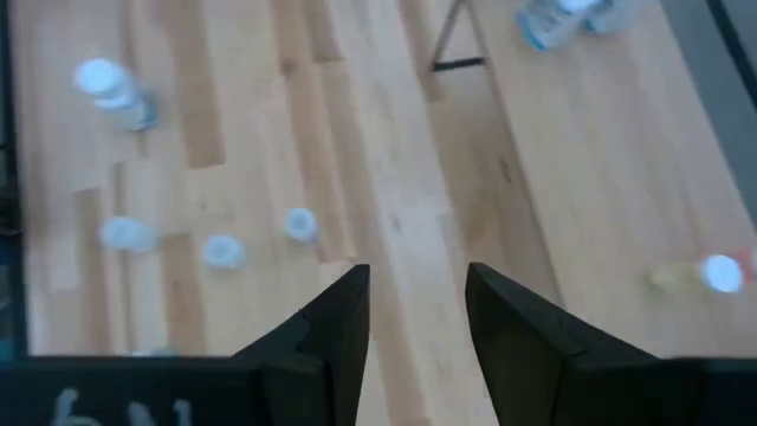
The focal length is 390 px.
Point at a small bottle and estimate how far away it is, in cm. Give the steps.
Location: (103, 81)
Endpoints: (101, 109), (134, 78)
Apparent size = √((134 - 101)² + (109 - 78)²) = 45 px
Actual size ≈ 4.9 cm
Depth = focal length · actual size / apparent size = 390 · 4.9 / 45 = 42.5 cm
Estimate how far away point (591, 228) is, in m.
0.334
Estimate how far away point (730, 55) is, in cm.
153.4
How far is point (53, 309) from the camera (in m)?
0.424
